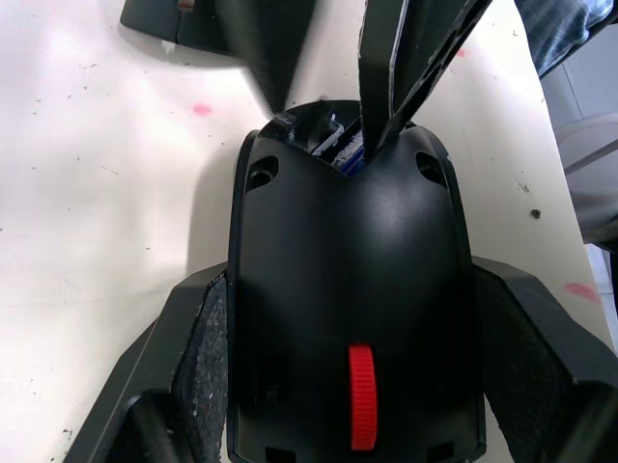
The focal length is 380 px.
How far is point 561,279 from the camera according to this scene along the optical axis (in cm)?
11.1

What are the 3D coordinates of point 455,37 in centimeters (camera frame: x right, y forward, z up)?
(2.8, 7.3, 3.8)

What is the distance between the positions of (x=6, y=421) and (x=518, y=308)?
0.116 metres

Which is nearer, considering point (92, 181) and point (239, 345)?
point (239, 345)

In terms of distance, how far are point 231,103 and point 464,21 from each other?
0.078 meters

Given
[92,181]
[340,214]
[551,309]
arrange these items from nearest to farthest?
[551,309] → [340,214] → [92,181]

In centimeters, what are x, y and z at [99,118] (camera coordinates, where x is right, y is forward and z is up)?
(-6.9, 12.2, 3.7)

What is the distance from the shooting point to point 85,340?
3.78 inches

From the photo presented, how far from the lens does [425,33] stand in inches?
2.66

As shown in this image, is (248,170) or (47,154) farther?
(47,154)

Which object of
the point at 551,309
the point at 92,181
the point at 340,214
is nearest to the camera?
the point at 551,309

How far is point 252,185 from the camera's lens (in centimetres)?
8.9

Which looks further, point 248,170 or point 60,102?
point 60,102

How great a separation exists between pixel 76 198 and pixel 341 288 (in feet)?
0.276

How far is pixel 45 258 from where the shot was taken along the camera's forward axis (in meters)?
0.104

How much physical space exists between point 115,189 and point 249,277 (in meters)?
0.061

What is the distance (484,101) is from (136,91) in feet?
0.407

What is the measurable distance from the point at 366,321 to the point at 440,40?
5.6 centimetres

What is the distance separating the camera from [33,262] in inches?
4.07

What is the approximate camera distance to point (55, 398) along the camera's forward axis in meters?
0.091

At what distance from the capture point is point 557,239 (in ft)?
0.379

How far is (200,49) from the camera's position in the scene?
0.131m

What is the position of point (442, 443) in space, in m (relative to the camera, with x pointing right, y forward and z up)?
(0.027, 0.077, -0.043)
